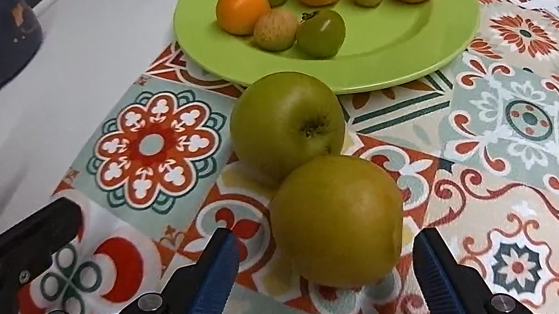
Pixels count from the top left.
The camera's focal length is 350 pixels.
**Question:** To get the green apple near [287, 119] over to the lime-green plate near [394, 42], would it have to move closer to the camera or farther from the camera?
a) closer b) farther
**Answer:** b) farther

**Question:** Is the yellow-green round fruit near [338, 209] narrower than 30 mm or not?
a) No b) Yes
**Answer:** a) No

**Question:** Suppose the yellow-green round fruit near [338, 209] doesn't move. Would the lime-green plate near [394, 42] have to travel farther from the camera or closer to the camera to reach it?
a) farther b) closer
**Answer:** b) closer

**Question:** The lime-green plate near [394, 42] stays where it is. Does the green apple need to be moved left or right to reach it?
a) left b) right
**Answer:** b) right

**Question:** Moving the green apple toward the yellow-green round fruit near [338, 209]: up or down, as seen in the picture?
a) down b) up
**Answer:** a) down

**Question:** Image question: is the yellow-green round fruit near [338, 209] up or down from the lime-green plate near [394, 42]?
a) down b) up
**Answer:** a) down

